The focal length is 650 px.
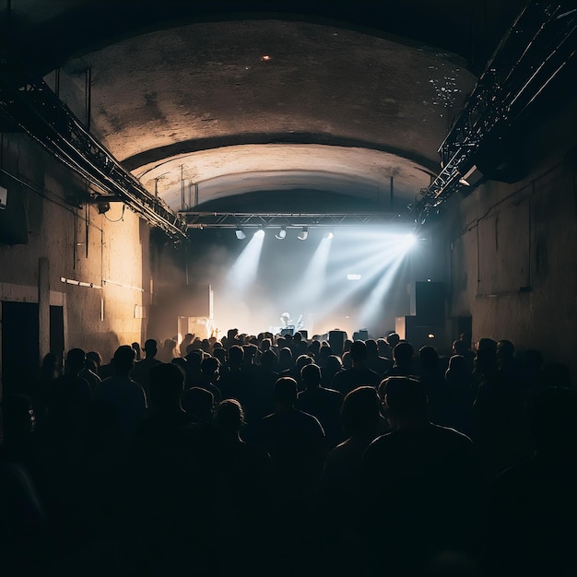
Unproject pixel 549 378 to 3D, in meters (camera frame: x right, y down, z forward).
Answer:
(2.56, 0.88, 6.33)

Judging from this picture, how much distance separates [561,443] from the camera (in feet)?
8.66

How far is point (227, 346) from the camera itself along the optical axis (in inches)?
599

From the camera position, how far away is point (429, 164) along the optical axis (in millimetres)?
16109

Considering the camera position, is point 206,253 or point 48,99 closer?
point 48,99

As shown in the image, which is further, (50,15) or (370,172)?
(370,172)

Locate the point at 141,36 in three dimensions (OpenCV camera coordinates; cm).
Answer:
(-225, -385, 988)

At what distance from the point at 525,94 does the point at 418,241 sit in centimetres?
1516

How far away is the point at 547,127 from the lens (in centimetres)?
991

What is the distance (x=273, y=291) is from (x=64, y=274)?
16925 mm

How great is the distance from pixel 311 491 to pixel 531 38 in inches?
216

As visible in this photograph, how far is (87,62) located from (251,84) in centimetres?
323

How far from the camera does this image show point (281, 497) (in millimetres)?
4324

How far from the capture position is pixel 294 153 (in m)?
18.2

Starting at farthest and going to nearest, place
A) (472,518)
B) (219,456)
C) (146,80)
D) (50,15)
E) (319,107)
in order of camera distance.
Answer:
1. (319,107)
2. (146,80)
3. (50,15)
4. (219,456)
5. (472,518)

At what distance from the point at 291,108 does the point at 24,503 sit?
38.6 ft

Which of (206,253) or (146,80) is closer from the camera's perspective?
(146,80)

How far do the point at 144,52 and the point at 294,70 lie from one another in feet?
8.95

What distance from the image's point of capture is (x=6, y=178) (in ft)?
32.6

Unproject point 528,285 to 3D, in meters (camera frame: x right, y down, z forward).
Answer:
(4.08, -0.05, 10.98)

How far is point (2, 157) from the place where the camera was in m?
9.74

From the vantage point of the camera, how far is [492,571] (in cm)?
257

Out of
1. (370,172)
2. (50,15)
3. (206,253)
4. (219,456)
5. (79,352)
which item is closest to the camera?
(219,456)
